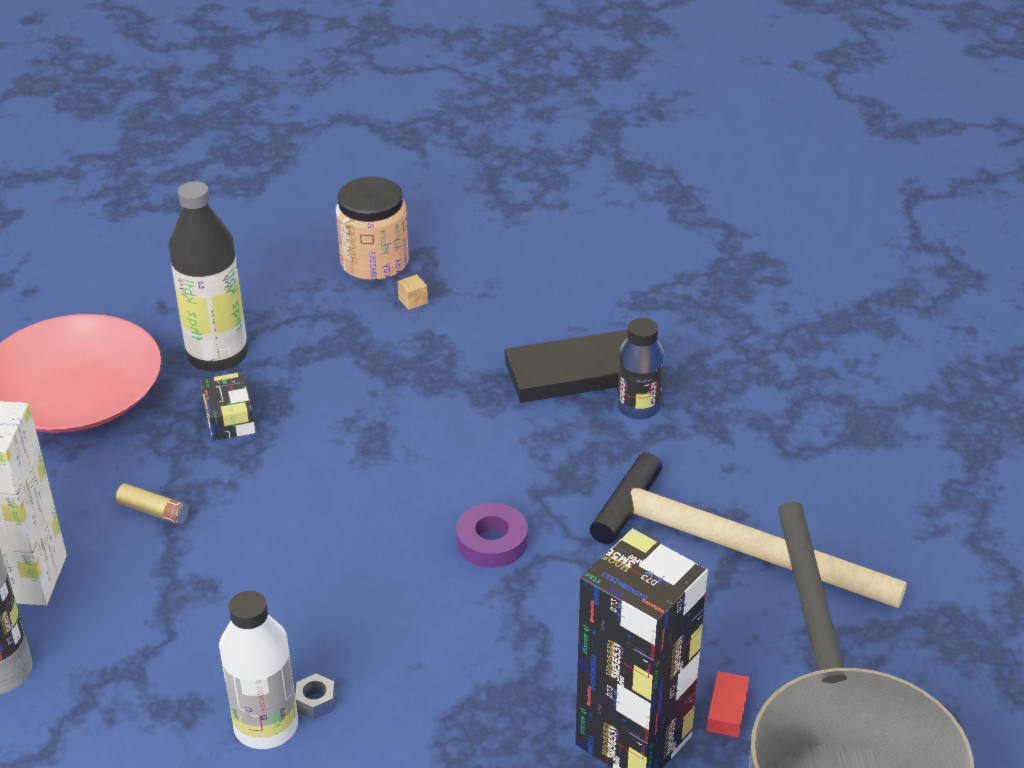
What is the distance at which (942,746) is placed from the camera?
136.8 centimetres

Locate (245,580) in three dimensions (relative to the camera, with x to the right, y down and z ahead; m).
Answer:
(-0.248, 0.183, 1.593)

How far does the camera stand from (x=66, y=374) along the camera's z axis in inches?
71.52

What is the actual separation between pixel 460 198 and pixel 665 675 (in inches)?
34.63

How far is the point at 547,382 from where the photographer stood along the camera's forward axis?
1.78 metres

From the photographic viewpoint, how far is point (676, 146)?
2.16 metres

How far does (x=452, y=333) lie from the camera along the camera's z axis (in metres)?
1.87

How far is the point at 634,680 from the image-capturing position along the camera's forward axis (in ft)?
4.39

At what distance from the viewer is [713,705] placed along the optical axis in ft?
4.78

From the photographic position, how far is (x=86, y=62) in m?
2.33

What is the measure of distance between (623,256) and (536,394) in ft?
0.90

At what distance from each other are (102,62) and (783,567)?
1248 mm

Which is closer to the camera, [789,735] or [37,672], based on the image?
[789,735]

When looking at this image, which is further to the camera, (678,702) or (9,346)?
(9,346)

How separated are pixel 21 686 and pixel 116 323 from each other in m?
0.47

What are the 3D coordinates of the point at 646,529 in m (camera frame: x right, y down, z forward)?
(0.129, 0.139, 1.641)

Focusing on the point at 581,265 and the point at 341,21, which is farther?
the point at 341,21
